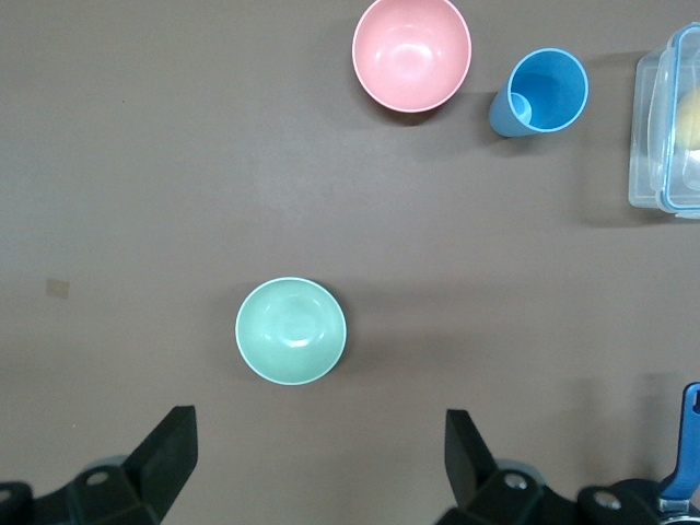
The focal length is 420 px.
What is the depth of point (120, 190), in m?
0.549
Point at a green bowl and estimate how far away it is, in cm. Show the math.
Location: (292, 331)
Edge pixels: (235, 330), (347, 330)
Size in the image = 347 - 235 = 112 px
Real size: about 13.9 cm
Distance = focal length * real size / size in the image = 420 * 13.9 / 112 = 52.1 cm
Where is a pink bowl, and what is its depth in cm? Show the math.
Location: (412, 51)
Edge pixels: (352, 56), (470, 56)
Size in the image = 470 - 352 = 118 px
Real size: about 13.5 cm
Distance = focal length * real size / size in the image = 420 * 13.5 / 118 = 48.1 cm
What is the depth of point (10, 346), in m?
0.573
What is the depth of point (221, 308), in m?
0.569
